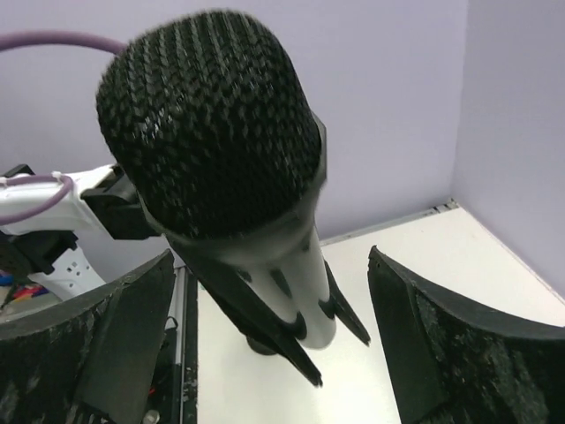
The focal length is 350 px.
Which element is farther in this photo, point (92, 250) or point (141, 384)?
point (92, 250)

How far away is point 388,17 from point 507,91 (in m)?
0.268

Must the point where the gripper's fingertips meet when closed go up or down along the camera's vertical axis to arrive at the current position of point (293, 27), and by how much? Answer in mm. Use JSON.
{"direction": "up", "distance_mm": 365}

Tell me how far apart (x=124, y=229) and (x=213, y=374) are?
456 millimetres

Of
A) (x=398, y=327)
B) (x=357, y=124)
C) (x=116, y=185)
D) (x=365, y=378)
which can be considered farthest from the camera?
(x=357, y=124)

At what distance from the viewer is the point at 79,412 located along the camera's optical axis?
79 mm

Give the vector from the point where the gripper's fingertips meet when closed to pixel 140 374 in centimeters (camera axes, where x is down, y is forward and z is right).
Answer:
(3.2, -3.8, -4.1)

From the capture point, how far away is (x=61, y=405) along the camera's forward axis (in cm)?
7.3

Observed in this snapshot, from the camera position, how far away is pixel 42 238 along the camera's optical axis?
45.3cm

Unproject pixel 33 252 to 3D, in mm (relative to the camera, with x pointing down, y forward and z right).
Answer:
(49, 441, -323)

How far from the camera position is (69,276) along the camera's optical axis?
489mm

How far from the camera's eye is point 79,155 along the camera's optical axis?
692mm

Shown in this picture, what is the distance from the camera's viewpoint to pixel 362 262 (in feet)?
2.662

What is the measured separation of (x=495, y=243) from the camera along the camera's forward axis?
78.2 cm

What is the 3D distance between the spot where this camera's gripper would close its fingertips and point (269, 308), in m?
0.057

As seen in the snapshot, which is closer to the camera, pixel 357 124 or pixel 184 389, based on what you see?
pixel 184 389

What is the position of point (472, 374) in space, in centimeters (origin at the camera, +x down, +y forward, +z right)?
(3.1, 6.7, 3.7)

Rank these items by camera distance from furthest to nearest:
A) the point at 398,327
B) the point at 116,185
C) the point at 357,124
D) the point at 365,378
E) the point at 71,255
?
the point at 357,124 > the point at 365,378 > the point at 71,255 > the point at 116,185 > the point at 398,327

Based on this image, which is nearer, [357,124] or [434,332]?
[434,332]

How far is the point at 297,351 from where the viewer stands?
20.4 centimetres

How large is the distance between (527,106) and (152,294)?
2.404 ft

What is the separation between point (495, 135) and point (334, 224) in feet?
1.386

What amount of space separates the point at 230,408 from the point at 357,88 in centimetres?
66.9

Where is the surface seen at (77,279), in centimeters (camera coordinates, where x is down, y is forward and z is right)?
(9.6, 50.0, -30.3)

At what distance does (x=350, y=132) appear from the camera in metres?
0.786

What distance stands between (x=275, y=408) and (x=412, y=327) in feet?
1.924

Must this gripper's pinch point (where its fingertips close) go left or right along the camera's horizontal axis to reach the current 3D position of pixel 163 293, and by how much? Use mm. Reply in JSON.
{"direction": "left", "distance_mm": 41}
